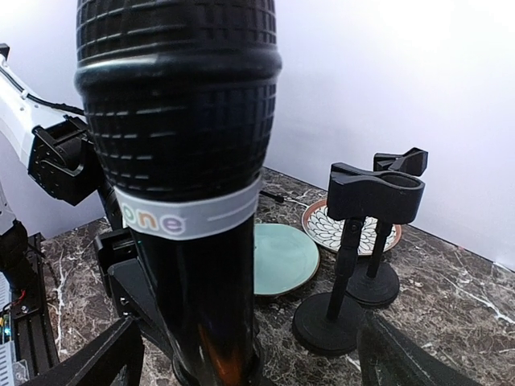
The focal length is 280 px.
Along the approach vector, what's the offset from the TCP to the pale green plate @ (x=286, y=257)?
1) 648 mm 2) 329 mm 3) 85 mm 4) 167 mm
2
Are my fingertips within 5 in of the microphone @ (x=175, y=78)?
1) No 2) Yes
2
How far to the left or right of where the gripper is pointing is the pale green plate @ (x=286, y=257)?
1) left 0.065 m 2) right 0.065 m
2
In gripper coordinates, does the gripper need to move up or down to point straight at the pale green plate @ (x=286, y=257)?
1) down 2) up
1
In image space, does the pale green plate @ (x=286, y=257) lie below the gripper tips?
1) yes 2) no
2
